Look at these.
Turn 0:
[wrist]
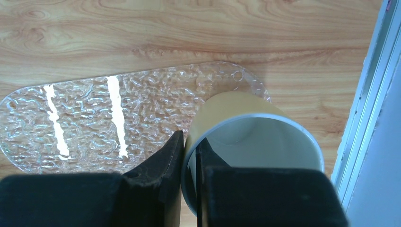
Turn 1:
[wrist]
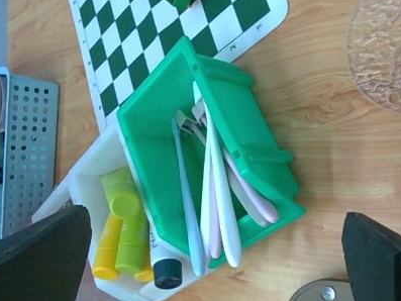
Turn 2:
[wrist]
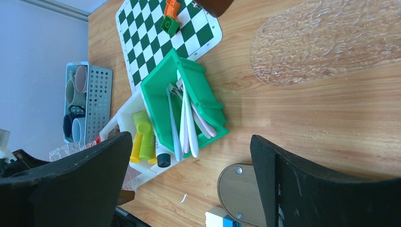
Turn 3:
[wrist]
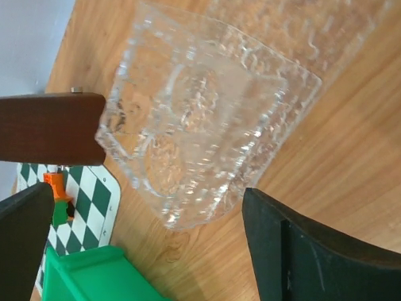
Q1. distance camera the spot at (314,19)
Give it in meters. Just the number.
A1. 0.217

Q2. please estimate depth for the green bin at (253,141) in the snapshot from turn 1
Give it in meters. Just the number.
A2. 0.362

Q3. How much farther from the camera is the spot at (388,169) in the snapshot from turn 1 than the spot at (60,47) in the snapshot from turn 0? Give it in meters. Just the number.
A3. 0.139

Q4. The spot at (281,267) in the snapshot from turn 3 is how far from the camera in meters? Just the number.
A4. 0.104

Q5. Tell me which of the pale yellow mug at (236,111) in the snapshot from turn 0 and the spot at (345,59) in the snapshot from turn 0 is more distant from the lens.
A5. spot at (345,59) in the snapshot from turn 0

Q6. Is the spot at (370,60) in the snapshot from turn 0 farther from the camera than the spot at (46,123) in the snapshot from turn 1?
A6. no

